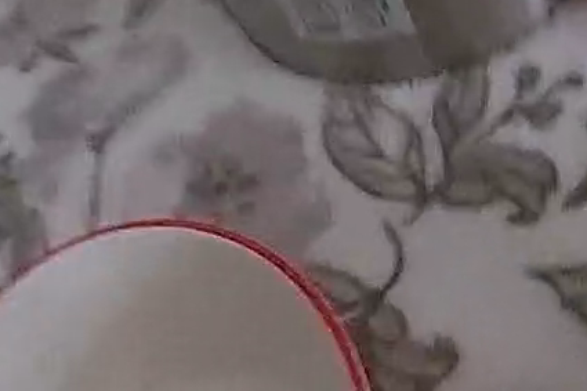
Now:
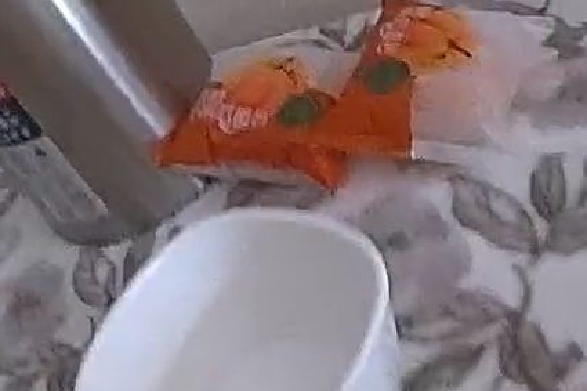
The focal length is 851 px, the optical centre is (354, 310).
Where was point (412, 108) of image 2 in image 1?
out of view
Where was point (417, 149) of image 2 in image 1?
out of view
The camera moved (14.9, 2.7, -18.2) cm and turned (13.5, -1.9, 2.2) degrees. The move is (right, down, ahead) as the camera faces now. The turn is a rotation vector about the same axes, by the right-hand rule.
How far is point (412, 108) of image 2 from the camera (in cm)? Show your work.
Same point in image 1: out of view, so can't triangulate
Depth by eye ~ 35.8 cm
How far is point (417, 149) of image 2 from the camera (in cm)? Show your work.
Same point in image 1: out of view, so can't triangulate
Depth by eye ~ 36.7 cm
